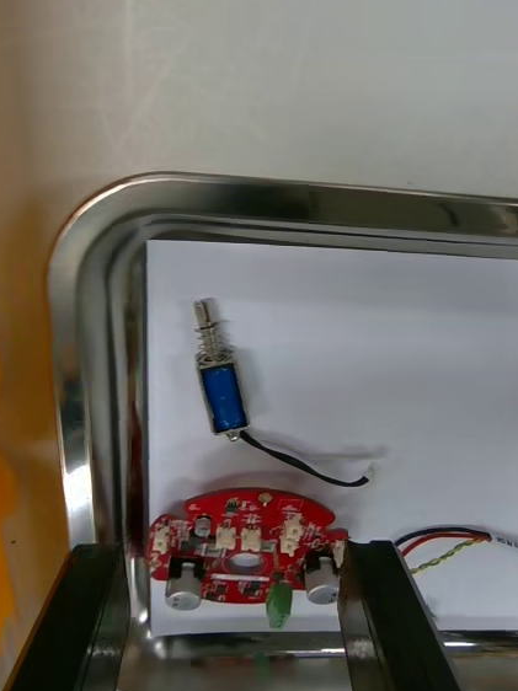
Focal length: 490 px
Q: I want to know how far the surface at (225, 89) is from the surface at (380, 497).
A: Roughly 18.4 cm.
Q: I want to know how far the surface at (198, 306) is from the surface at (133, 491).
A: Roughly 9.0 cm.
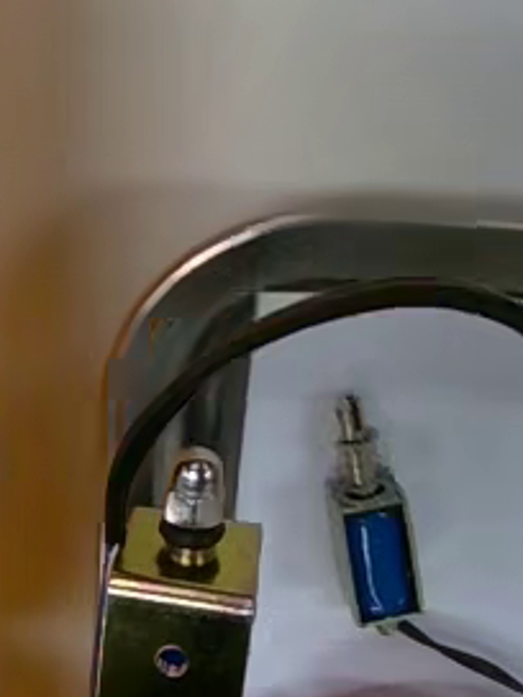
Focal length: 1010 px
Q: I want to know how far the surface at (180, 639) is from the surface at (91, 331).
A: Roughly 11.7 cm.
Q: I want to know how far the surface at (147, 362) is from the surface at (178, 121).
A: Roughly 4.7 cm.
